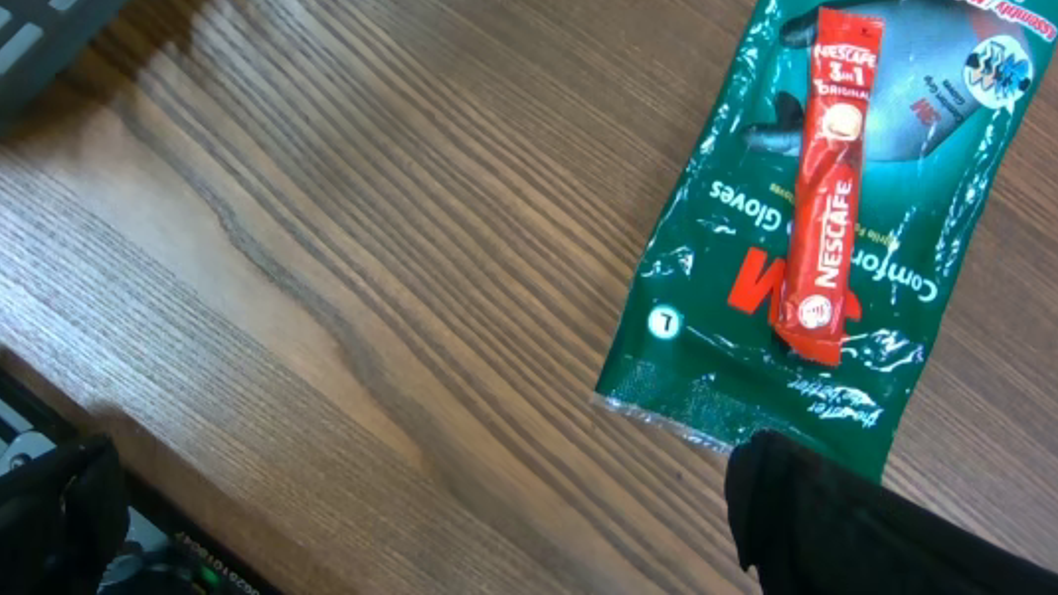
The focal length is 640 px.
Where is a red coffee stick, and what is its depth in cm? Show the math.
Pixel: (851, 32)
Edges: (805, 356), (849, 14)
Apparent size = √((849 − 805)² + (356 − 14)²) = 345 px
Actual size ≈ 15.4 cm
Distance from the camera = focal length × actual size ÷ apparent size = 640 × 15.4 ÷ 345 = 28.6 cm
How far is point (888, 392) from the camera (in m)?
0.28
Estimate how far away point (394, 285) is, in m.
0.30
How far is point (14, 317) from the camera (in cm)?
29.7
